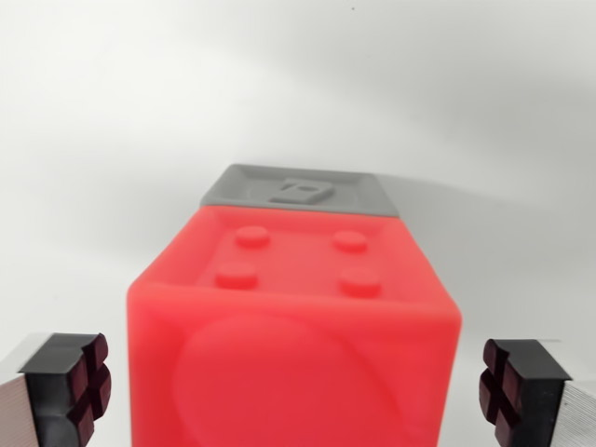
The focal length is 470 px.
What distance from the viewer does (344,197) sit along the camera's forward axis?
0.497ft

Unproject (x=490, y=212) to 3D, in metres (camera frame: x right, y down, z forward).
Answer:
(0.071, -0.005, 0.181)

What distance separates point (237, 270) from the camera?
0.086 meters

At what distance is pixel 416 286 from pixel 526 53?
0.119 m

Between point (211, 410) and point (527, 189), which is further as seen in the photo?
point (527, 189)

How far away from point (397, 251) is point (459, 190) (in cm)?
8.5

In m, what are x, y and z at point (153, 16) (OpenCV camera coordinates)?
(-0.053, -0.072, 0.164)

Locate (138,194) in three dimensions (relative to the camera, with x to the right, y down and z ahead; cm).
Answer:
(-6.4, -1.2, 18.1)

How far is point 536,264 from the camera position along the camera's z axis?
186 mm

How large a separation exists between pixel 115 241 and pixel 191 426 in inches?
4.77

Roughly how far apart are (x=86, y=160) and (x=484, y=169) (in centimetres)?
14.9

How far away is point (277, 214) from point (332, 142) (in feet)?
0.203

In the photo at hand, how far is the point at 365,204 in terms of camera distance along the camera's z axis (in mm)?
146

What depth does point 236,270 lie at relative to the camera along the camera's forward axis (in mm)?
86

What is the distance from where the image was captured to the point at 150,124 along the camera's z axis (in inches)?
6.85

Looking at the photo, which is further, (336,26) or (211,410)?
(336,26)

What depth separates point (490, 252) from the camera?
0.185 meters

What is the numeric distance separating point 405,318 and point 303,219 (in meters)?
0.049

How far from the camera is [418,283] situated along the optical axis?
0.291 feet

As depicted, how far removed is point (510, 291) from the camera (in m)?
0.189

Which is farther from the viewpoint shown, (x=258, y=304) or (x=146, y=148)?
(x=146, y=148)
